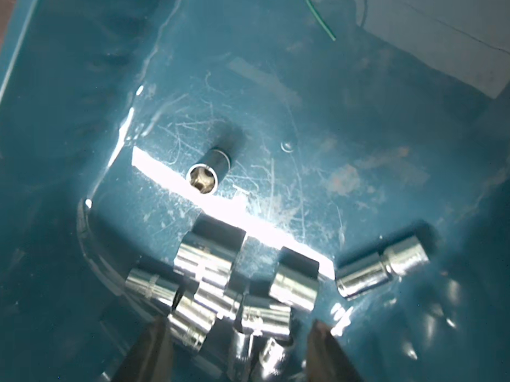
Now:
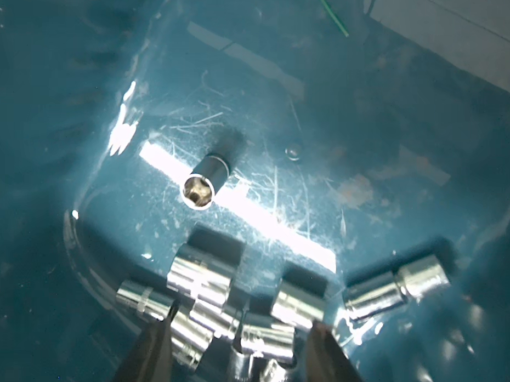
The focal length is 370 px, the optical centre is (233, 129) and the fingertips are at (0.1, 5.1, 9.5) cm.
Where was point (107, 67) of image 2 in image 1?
[120, 69]
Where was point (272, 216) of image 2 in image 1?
[269, 205]
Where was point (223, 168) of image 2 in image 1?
[225, 160]
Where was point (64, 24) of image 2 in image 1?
[85, 33]
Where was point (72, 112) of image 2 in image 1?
[87, 110]
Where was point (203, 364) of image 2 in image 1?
[206, 346]
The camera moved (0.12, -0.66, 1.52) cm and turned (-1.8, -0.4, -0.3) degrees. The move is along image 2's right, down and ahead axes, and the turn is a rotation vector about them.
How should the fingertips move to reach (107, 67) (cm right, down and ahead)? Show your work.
Same point in image 1: (120, 69)
Lens distortion: small
With the camera's turn undone = (120, 69) rotated by (1.8, 0.4, 0.3) degrees = (123, 57)
Disparity in x = 123 − 107 = 16 px
Pixels from centre = 123 − 233 = -110 px
Depth = (focal length × move right − pixels from centre × move ahead) / disparity = (370 × 0.12 − (-110) × 1.52) / 16 = (44.4 − (-167.2)) / 16 = 211.6 / 16 = 13.2 cm
Right of the camera = (x − centre x) × depth / focal length = (107 − 233) × 13.2 / 370 = -4.5 cm
Down from the camera = (y − centre y) × depth / focal length = (67 − 129) × 13.2 / 370 = -2.2 cm
Offset = (right, down, depth) − fingertips = (-4.5, -2.2, 13.2) − (0.1, 5.1, 9.5) = (-4.6, -7.3, 3.7) cm
Between the fingers? no
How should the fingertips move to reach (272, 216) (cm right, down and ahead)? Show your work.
Same point in image 1: (269, 205)
Lens distortion: small
With the camera's turn undone = (269, 205) rotated by (1.8, 0.4, 0.3) degrees = (271, 193)
Disparity in y = 193 − 216 = -23 px
Pixels from centre = 193 − 129 = 64 px
Depth = (focal length × move down − pixels from centre × move ahead) / disparity = (370 × (-0.66) − 64 × 1.52) / (-23) = (-244.2 − 97.28) / (-23) = -341.48 / (-23) = 14.8 cm
Right of the camera ≈ 1.6 cm
Down from the camera ≈ 3.3 cm
Offset = (right, down, depth) − fingertips = (1.6, 3.3, 14.8) − (0.1, 5.1, 9.5) = (1.5, -1.8, 5.3) cm
Between the fingers? no
